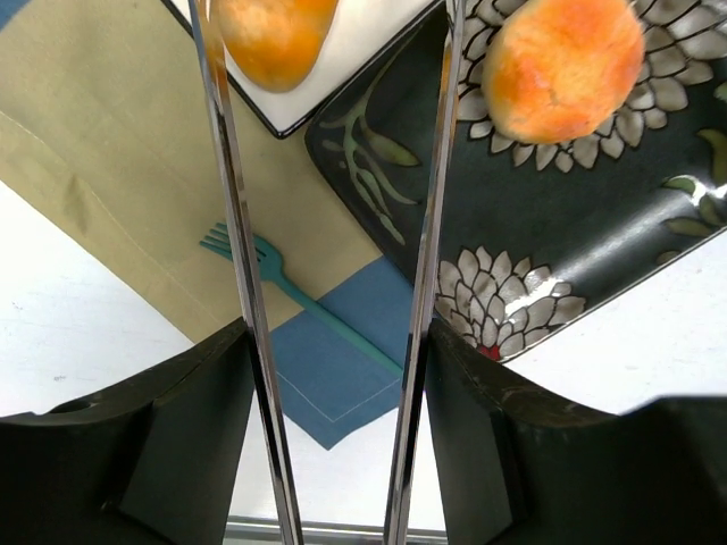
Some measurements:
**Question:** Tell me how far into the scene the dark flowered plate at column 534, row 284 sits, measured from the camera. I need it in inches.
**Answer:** Estimated at 10.7 inches.

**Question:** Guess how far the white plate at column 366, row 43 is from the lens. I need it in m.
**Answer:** Roughly 0.195 meters.

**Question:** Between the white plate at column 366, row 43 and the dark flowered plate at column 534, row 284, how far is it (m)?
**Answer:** Somewhere around 0.168 meters.

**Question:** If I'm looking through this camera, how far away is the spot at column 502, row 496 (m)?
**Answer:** 0.065 meters or so.

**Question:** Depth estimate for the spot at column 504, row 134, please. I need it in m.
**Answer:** 0.210 meters or so.

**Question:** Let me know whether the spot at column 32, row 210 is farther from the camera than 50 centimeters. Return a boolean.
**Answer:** false

